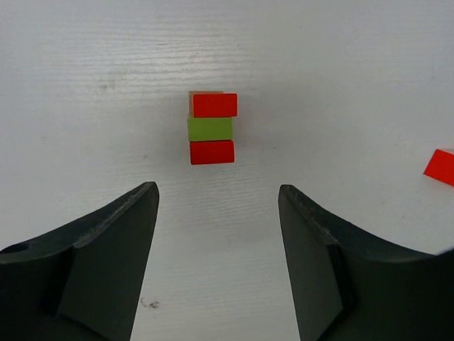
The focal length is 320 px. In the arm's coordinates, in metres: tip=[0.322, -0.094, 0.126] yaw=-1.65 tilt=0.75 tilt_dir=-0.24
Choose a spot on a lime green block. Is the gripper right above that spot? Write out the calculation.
Lime green block: pixel (213, 128)
Spot straight below the gripper: (203, 155)
Offset right in the picture: about 0.001 m
Offset up in the picture: about 0.026 m
Picture right, in the arm's axes = (cos(yaw), sin(yaw)) = (cos(-1.65), sin(-1.65)) = (-0.079, -0.997)
Picture up, in the arm's axes = (-sin(yaw), cos(yaw)) = (0.997, -0.079)
Move = offset right * picture right + offset up * picture up = 0.001 * (-0.079, -0.997) + 0.026 * (0.997, -0.079) = (0.026, -0.003) m
Target = tip + move = (0.322, -0.094) + (0.026, -0.003) = (0.348, -0.097) m
Length of the move = sqrt(0.026^2 + (-0.003)^2) = 0.026 m
Lined up (within 0.02 m)? 0.026 >= 0.02, so no
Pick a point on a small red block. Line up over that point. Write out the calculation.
Small red block: pixel (449, 168)
Spot straight below the gripper: (203, 155)
Offset right in the picture: about 0.207 m
Offset up in the picture: about -0.012 m
Picture right, in the arm's axes = (cos(yaw), sin(yaw)) = (cos(-1.65), sin(-1.65)) = (-0.079, -0.997)
Picture up, in the arm's axes = (-sin(yaw), cos(yaw)) = (0.997, -0.079)
Move = offset right * picture right + offset up * picture up = 0.207 * (-0.079, -0.997) + (-0.012) * (0.997, -0.079) = (-0.028, -0.205) m
Target = tip + move = (0.322, -0.094) + (-0.028, -0.205) = (0.294, -0.299) m
Length of the move = sqrt((-0.028)^2 + (-0.205)^2) = 0.207 m
Lined up to begin with (within 0.02 m)? 0.207 >= 0.02, so no
